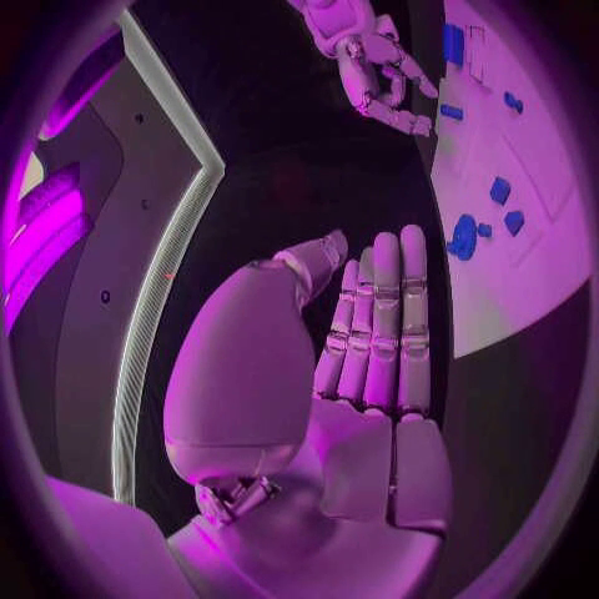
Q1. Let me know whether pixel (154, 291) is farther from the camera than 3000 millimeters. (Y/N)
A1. N

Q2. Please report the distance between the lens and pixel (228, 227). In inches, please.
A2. Pixel (228, 227) sits about 42.0 inches away.

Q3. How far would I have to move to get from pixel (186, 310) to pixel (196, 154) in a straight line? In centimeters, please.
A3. Estimated: 136.0 centimeters.

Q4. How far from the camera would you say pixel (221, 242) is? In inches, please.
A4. Estimated at 41.5 inches.

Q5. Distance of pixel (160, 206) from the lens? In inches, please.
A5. Roughly 44.1 inches.

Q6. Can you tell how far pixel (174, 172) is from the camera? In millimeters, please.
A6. Close to 1188 millimeters.

